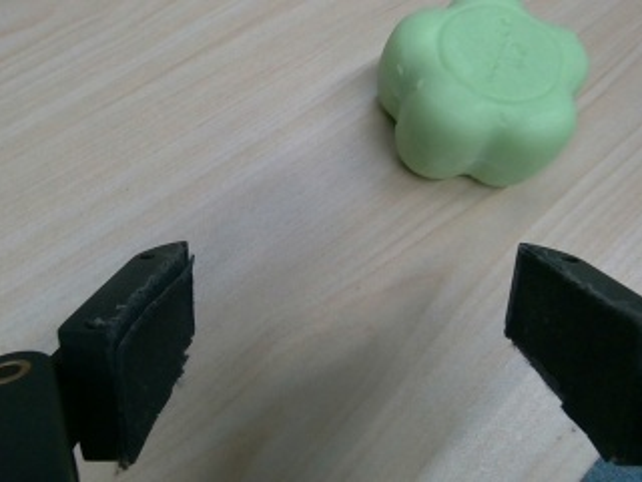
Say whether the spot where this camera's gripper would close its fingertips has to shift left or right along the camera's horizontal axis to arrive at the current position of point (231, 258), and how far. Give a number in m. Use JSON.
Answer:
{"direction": "left", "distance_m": 0.037}

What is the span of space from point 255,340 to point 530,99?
0.11 metres

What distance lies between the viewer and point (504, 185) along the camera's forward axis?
0.15 metres

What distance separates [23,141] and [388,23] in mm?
146

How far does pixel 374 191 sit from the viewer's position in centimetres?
15.1

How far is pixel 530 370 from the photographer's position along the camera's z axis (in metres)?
0.13

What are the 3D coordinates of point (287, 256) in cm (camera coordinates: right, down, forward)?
(-1.1, 0.5, 14.0)

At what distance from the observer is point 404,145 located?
14.2 centimetres

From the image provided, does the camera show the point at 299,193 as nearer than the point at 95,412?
No

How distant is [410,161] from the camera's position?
0.14m

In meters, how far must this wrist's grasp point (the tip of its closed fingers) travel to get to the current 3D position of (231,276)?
0.04

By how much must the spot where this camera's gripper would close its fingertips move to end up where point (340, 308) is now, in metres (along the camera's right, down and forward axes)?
(-0.002, 0.014, 0.023)

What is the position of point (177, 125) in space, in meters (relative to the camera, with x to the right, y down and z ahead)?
(-0.051, -0.041, 0.154)

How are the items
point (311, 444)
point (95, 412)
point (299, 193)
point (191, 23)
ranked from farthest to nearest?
point (191, 23)
point (299, 193)
point (311, 444)
point (95, 412)

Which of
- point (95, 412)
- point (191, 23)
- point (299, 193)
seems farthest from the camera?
point (191, 23)

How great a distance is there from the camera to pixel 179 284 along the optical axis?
84 mm

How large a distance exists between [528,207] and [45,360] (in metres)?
0.15

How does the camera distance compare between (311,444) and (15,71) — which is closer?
(311,444)

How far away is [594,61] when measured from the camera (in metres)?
0.18

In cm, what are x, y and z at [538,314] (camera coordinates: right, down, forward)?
(4.4, 1.5, 8.8)

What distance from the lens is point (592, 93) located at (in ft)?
0.57

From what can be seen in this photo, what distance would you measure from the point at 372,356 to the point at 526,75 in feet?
0.31

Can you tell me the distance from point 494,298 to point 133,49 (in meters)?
0.16

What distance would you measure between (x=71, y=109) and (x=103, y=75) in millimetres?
18

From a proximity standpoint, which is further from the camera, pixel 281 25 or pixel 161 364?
pixel 281 25

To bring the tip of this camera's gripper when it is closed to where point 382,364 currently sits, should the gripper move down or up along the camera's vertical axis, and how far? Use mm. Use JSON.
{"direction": "down", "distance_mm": 31}

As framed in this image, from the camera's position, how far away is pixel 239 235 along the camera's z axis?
14.1 cm
